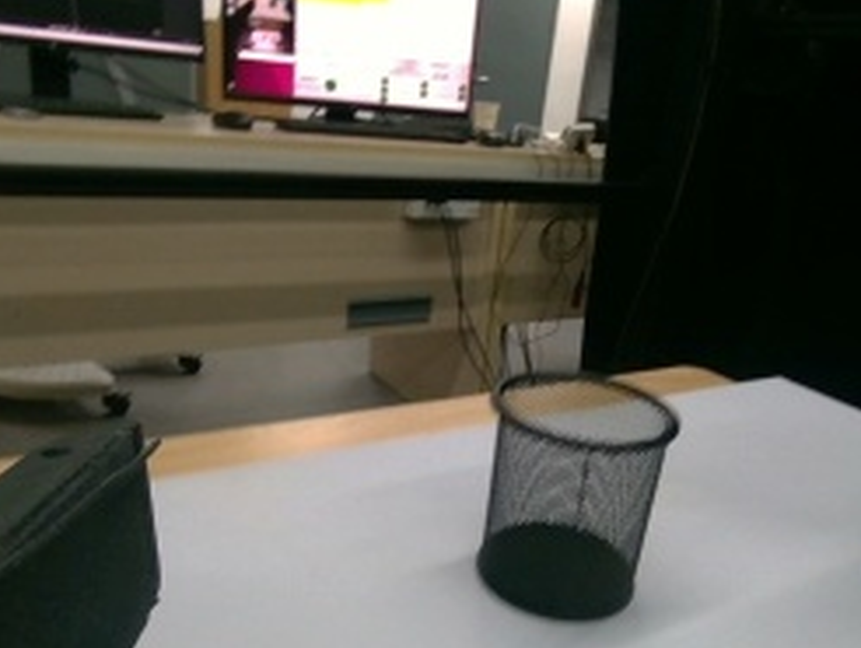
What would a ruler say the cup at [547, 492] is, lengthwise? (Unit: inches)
4.9 inches end to end.
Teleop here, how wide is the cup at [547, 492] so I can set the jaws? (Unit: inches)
Maybe 2.9 inches.
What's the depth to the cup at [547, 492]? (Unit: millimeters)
Roughly 346 millimeters.
